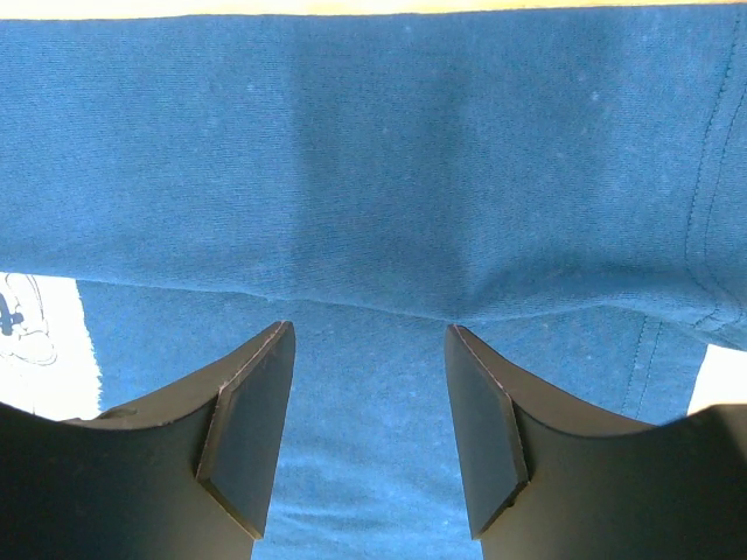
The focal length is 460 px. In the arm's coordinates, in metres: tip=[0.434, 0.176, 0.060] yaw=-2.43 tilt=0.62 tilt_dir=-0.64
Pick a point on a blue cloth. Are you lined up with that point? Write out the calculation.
Blue cloth: pixel (525, 177)
Going straight down, the gripper lands at: (382, 299)
Gap right in the image ≈ 0.052 m
Gap up in the image ≈ 0.049 m
Image right, in the arm's axes = (cos(yaw), sin(yaw)) = (cos(-2.43), sin(-2.43)) = (-0.757, -0.653)
Image up, in the arm's axes = (-sin(yaw), cos(yaw)) = (0.653, -0.757)
Move = gap right * image right + gap up * image up = 0.052 * (-0.757, -0.653) + 0.049 * (0.653, -0.757) = (-0.007, -0.071) m
Target = tip + move = (0.434, 0.176) + (-0.007, -0.071) = (0.427, 0.105) m
Distance to move = sqrt((-0.007)^2 + (-0.071)^2) = 0.071 m
Lined up (within 0.02 m)? 0.071 >= 0.02, so no
